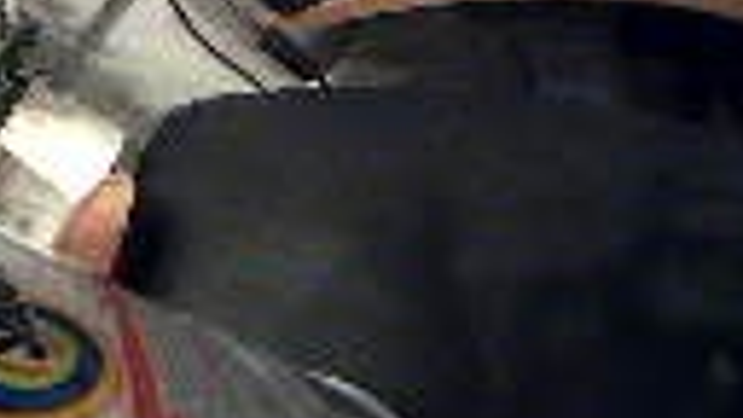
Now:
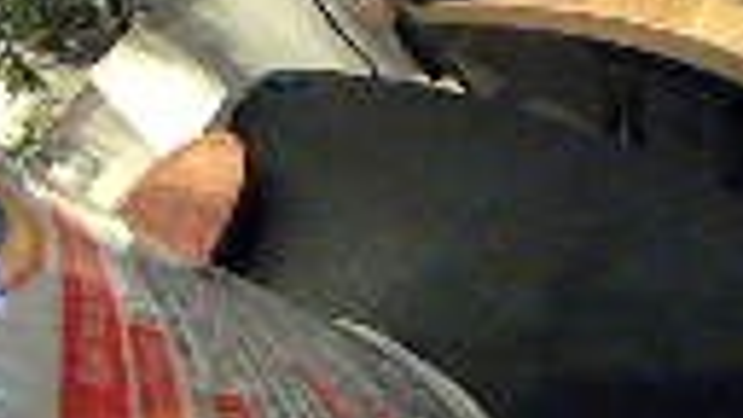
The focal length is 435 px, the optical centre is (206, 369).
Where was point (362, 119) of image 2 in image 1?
[249, 132]
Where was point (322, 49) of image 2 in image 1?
[211, 76]
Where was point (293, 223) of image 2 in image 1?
[192, 244]
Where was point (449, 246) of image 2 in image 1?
[310, 232]
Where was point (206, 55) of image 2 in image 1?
[108, 103]
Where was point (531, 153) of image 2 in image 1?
[380, 125]
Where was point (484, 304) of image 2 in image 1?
[341, 278]
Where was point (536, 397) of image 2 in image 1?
[394, 354]
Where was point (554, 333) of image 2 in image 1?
[407, 288]
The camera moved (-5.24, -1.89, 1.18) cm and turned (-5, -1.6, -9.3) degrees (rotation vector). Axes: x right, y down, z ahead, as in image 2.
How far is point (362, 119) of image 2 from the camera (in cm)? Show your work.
Same point in image 1: (249, 132)
Lens distortion: too large to triangulate
Estimated depth ≈ 30.4 cm
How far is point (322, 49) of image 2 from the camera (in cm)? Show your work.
Same point in image 1: (211, 76)
Lens distortion: too large to triangulate
Estimated depth ≈ 52.4 cm
